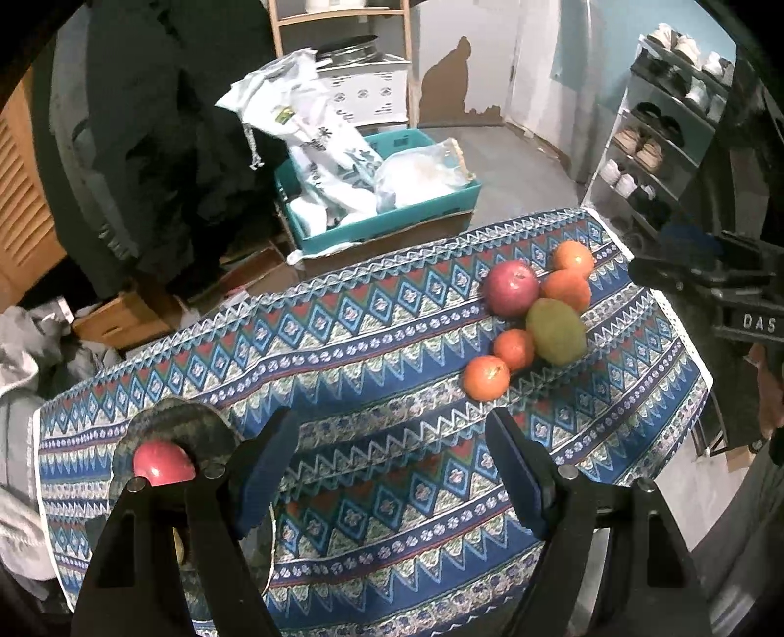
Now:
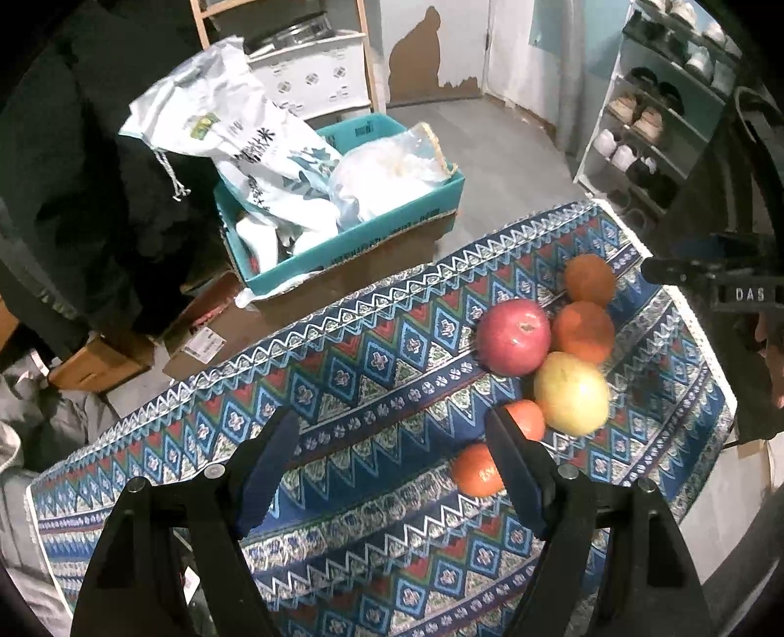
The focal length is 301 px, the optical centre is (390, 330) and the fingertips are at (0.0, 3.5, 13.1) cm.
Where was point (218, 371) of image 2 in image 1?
[277, 294]
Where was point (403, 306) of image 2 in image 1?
[430, 260]
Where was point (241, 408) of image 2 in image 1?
[297, 320]
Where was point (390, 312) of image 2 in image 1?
[420, 263]
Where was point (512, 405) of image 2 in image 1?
[509, 332]
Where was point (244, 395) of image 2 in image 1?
[300, 310]
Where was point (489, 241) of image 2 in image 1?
[496, 227]
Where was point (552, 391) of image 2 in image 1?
[540, 323]
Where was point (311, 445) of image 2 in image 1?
[352, 351]
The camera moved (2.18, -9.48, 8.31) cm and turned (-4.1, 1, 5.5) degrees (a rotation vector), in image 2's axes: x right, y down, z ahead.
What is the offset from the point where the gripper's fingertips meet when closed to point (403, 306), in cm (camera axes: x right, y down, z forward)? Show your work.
In image 1: (430, 260)
Lens distortion: small
Corrected for the turn = (430, 260) rotated by (4.1, -1, -5.5) degrees = (417, 234)
Disparity in y = 234 - 306 = -72 px
Pixels from centre = 234 - 330 = -96 px
Depth = (focal length * move down - pixels from centre * move ahead) / disparity = (301 * (-9.48) - (-96) * 8.31) / (-72) = (-2853.48 - (-797.76)) / (-72) = -2055.72 / (-72) = 28.6 cm
Right of the camera = (x - centre x) * depth / focal length = (403 - 390) * 28.6 / 301 = 1.2 cm
Down from the camera = (y - centre y) * depth / focal length = (306 - 330) * 28.6 / 301 = -2.3 cm
Offset = (right, down, depth) - fingertips = (1.2, -2.3, 28.6) - (0.0, 3.5, 13.1) = (1.2, -5.8, 15.5) cm
Between the fingers? no
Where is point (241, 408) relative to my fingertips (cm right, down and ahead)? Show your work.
In image 1: (297, 320)
Lens distortion: too large to triangulate
Estimated depth ≈ 24.1 cm
Right of the camera ≈ -13.3 cm
Down from the camera ≈ 7.0 cm
Offset = (right, down, depth) - fingertips = (-13.3, 7.0, 24.1) - (0.0, 3.5, 13.1) = (-13.3, 3.5, 11.0) cm
Between the fingers? no
